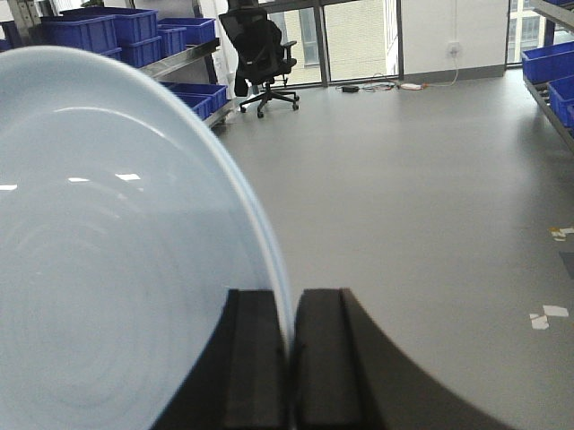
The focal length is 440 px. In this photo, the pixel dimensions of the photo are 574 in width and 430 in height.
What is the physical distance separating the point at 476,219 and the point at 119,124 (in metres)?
2.023

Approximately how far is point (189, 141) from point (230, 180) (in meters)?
0.019

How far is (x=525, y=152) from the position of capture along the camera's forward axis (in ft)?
8.220

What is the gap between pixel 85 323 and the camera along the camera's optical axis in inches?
6.15

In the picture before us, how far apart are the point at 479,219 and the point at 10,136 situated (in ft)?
6.666

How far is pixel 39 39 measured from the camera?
2.082 metres

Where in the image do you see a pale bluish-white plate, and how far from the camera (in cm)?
(108, 251), 15.1 cm

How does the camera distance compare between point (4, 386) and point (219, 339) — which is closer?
point (219, 339)

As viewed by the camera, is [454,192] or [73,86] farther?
[454,192]

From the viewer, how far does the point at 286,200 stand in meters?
2.466

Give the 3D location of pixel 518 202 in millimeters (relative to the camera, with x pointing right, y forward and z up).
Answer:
(1048, 2032, -12)

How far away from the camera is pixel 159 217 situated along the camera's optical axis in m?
0.143

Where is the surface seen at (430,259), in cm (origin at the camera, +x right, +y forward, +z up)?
(56.5, 175.9, -23.4)

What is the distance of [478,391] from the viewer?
1.200 meters

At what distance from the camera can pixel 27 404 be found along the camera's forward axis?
0.157 m

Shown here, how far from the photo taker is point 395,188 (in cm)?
236.9

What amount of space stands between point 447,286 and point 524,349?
0.342m

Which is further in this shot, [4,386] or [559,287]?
[559,287]
